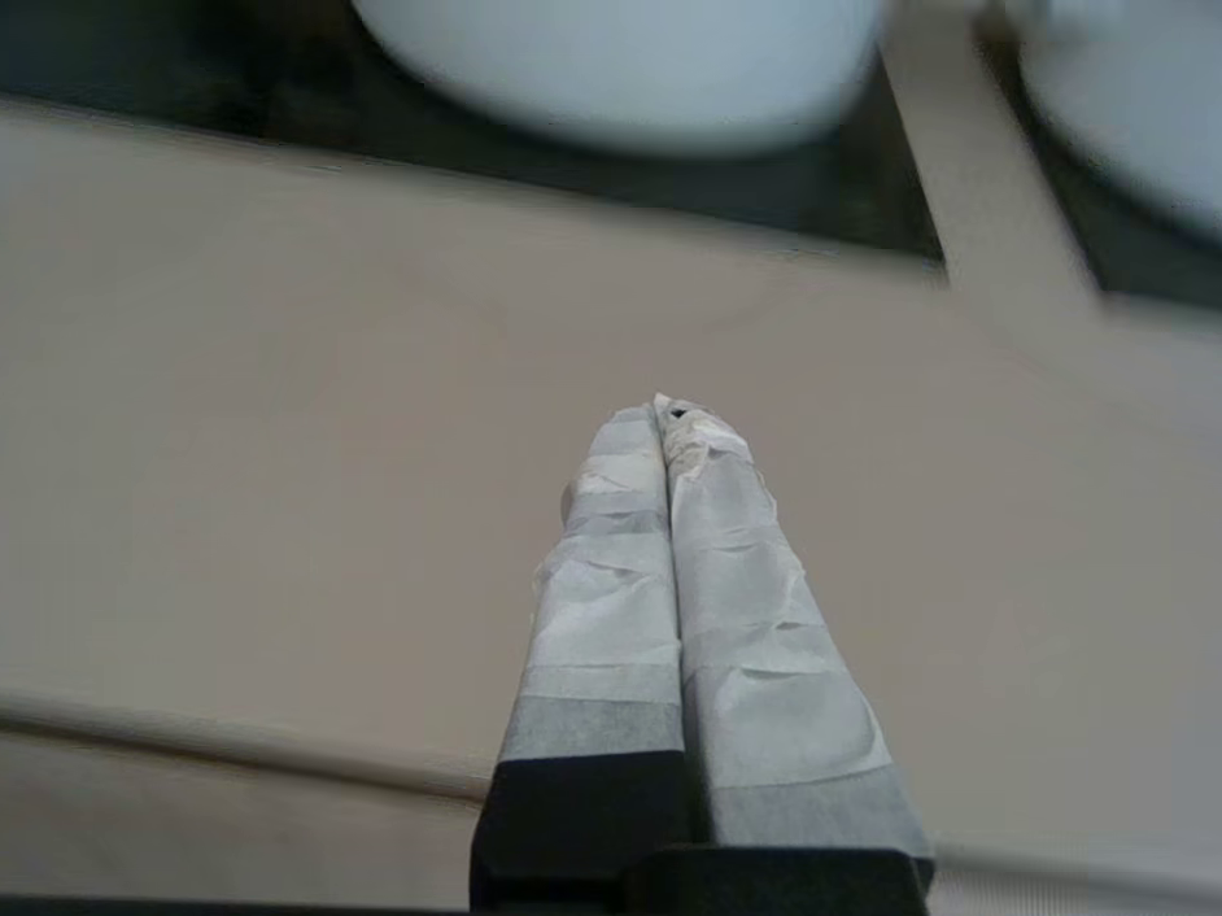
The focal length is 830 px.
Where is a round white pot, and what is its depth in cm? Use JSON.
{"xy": [638, 75], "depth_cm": 37.9}
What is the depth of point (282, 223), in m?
0.317
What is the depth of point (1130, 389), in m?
0.322
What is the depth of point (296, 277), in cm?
29.9
